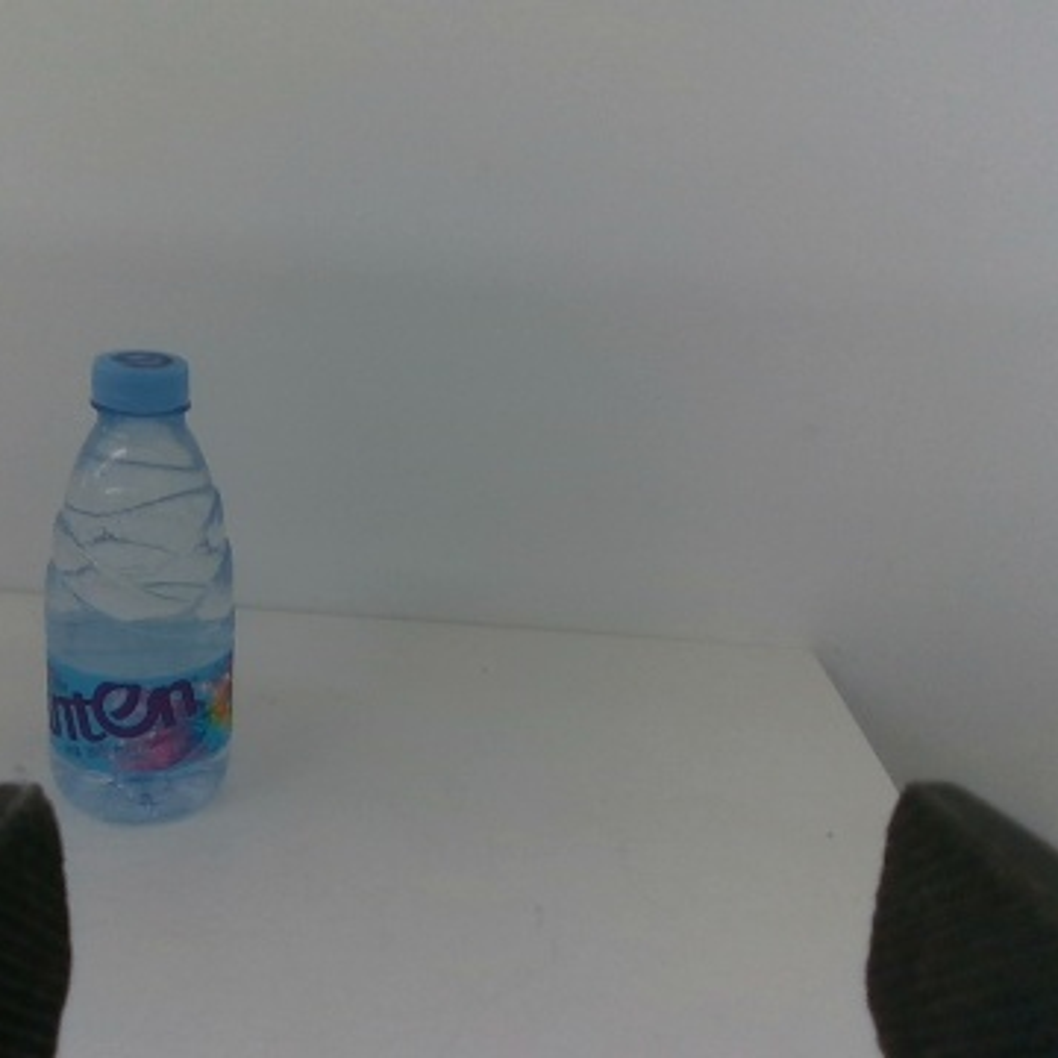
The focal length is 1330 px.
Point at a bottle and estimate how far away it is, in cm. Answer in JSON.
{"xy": [139, 586], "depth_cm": 44.4}
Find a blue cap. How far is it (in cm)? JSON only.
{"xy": [139, 380], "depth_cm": 43.3}
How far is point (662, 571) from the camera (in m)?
0.65
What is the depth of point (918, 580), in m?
0.65
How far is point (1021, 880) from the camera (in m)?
0.10
